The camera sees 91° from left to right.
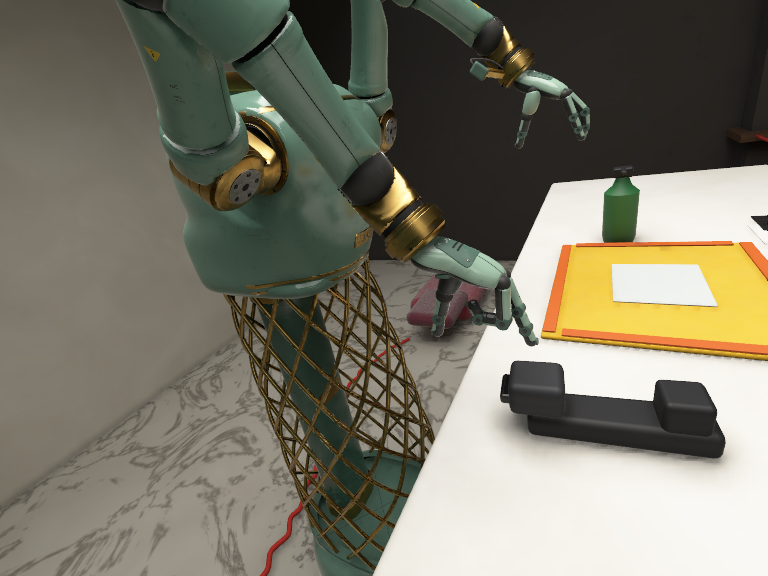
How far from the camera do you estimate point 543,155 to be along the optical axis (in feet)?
7.61

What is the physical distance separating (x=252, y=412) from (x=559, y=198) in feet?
5.06

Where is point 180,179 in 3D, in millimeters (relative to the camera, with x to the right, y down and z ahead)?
(-228, -122, 422)

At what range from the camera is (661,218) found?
90.7cm

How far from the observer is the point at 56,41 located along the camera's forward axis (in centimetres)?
157.9

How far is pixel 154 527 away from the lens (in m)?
1.28

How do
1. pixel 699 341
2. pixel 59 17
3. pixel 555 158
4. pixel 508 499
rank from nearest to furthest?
pixel 508 499
pixel 699 341
pixel 59 17
pixel 555 158

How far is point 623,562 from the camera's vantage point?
293 mm

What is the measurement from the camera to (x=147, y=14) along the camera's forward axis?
237 mm

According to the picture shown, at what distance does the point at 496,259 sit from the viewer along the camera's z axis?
2764mm

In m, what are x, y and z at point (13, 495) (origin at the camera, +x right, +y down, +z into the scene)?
(-1.493, 0.836, 1.518)

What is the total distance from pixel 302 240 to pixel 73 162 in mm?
1724

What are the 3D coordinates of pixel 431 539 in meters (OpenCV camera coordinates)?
(0.042, 0.224, 0.336)

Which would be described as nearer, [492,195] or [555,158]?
[555,158]

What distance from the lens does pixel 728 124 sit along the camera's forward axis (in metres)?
1.89

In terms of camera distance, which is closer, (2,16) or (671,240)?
(671,240)

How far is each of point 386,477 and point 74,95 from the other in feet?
6.60

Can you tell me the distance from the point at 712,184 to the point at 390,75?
2.04 metres

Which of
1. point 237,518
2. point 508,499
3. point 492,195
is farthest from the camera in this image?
point 492,195

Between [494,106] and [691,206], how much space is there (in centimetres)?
165.9

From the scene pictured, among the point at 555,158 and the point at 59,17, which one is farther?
the point at 555,158

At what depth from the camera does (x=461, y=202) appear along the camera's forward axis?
8.826 ft

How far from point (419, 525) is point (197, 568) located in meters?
1.16
